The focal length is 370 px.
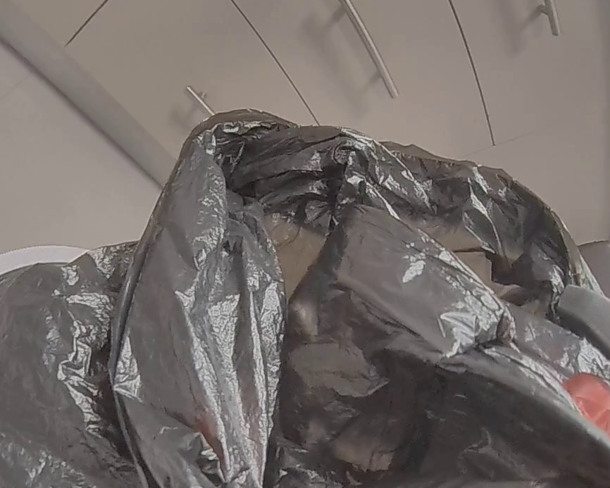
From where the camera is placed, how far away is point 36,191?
423 mm

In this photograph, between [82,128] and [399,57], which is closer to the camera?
[399,57]

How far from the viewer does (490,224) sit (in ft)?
0.46

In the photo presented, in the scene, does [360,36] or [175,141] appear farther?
[175,141]

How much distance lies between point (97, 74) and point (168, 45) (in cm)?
11.7

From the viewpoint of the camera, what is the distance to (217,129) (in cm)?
13.0

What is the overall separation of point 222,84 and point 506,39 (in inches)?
14.72

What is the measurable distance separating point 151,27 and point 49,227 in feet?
0.99

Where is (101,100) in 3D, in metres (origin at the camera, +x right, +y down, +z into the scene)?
(-0.330, -0.256, 0.542)

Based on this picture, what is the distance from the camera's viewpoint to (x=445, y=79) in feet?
1.55

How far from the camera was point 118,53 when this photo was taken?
43.3 cm

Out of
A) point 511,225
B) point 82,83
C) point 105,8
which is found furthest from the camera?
point 82,83

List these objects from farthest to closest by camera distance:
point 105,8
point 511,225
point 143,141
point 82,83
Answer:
point 143,141
point 82,83
point 105,8
point 511,225

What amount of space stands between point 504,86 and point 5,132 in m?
0.69

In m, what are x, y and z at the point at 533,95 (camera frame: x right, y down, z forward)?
(0.324, -0.213, 0.475)

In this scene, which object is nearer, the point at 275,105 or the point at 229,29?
the point at 229,29

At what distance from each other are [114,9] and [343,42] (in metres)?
0.29

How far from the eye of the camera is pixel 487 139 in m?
0.53

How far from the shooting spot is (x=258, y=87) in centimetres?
48.7

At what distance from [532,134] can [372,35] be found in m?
0.28

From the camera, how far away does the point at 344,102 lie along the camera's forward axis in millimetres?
505

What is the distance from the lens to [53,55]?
0.47 metres

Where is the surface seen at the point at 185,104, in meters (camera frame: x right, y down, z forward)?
(-0.164, -0.206, 0.499)
